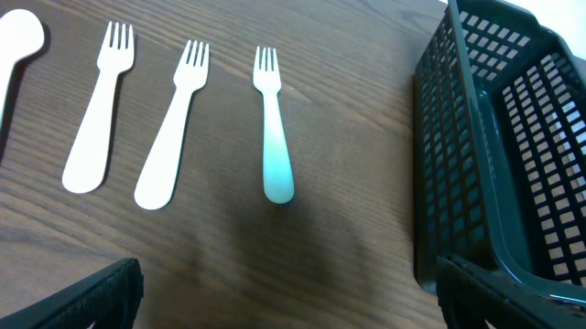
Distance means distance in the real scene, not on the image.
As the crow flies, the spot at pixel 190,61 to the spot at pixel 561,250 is 0.335 m.
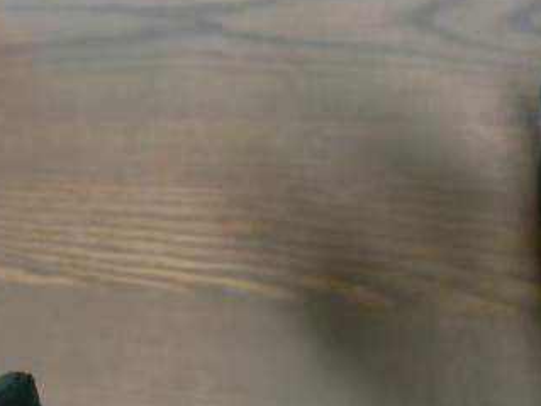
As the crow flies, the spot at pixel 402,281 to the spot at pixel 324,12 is 0.260 m.
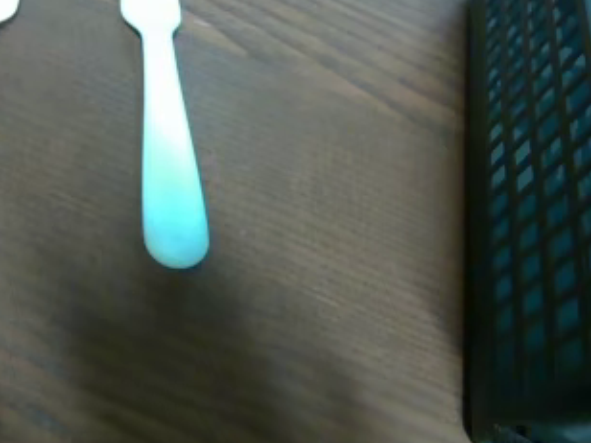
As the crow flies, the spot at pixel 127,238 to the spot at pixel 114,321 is 0.030 m.
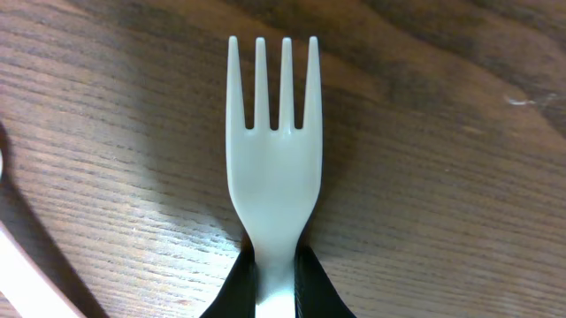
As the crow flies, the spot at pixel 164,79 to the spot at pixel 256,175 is 0.036 m.
